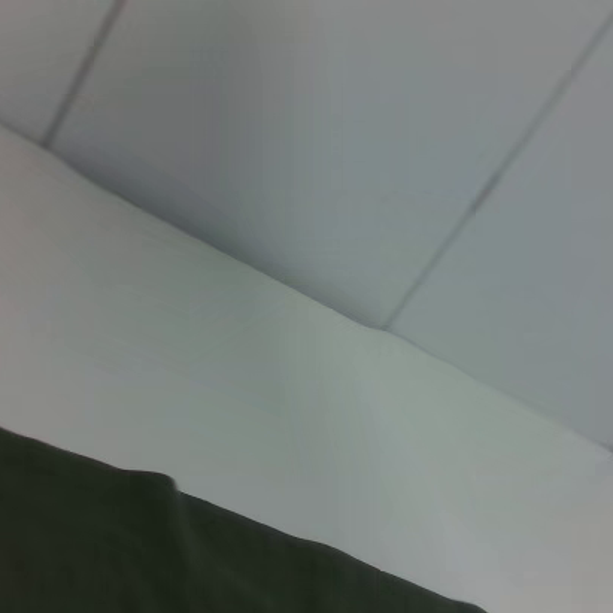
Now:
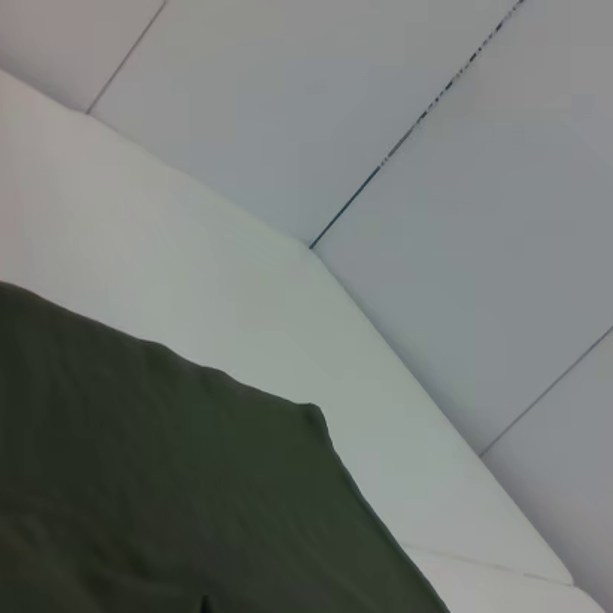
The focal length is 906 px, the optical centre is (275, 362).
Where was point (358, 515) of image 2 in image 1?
out of view
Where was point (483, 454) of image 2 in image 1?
out of view
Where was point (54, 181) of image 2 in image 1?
[357, 410]
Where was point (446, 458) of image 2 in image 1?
out of view
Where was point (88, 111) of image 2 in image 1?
[385, 327]
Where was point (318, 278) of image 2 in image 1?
out of view
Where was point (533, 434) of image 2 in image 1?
out of view
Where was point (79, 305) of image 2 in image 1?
[387, 558]
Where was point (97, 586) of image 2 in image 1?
out of view
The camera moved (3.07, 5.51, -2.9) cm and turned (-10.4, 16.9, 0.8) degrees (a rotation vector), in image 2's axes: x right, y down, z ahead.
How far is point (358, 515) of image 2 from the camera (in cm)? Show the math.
In image 1: out of view, so can't triangulate
Estimated depth ≈ 63.1 cm
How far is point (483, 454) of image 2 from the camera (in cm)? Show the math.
In image 1: out of view, so can't triangulate
Estimated depth ≈ 104.2 cm
